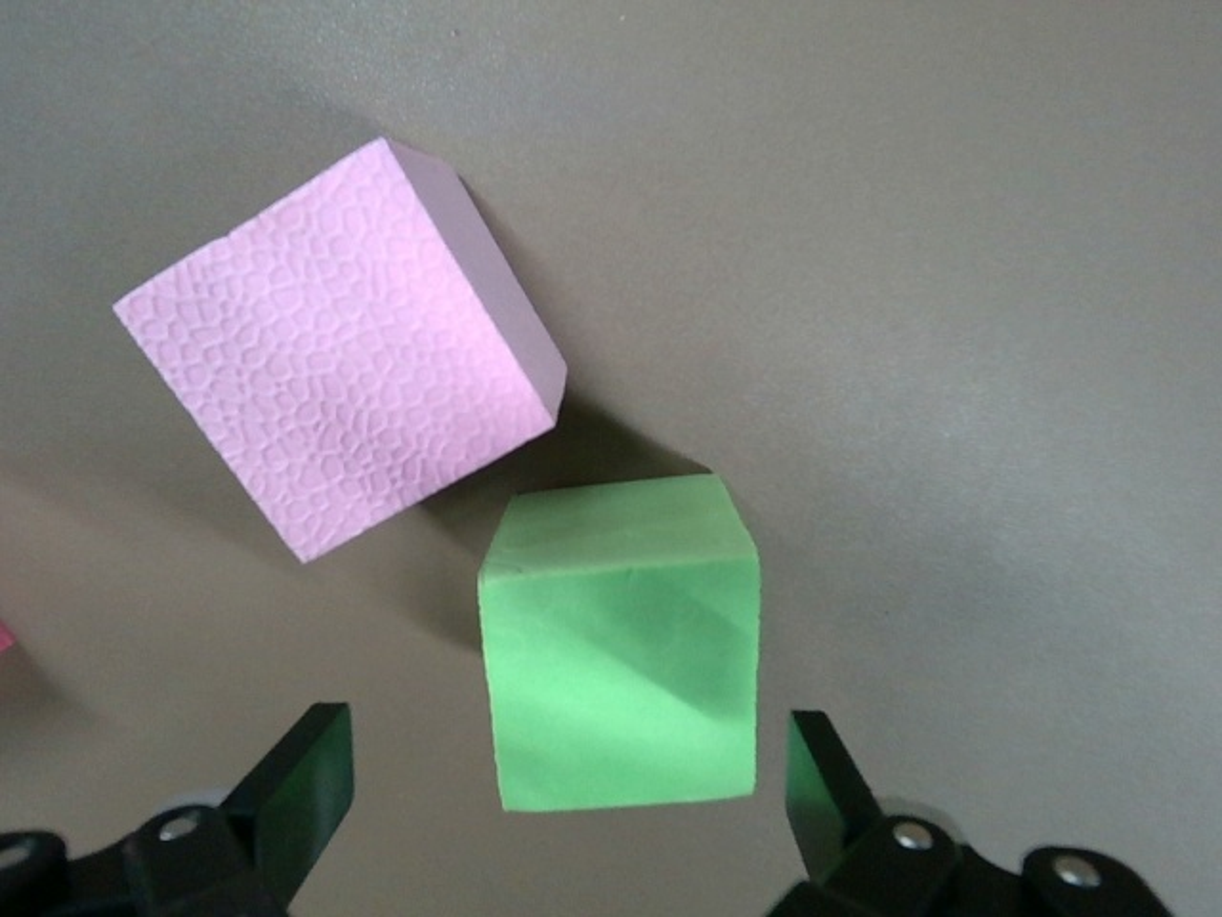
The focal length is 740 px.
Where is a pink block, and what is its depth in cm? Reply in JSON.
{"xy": [354, 344], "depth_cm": 13.3}
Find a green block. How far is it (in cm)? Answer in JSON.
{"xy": [617, 587], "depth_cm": 14.9}
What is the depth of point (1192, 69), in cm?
18.1
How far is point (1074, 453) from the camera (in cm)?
20.8
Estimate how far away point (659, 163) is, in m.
0.18
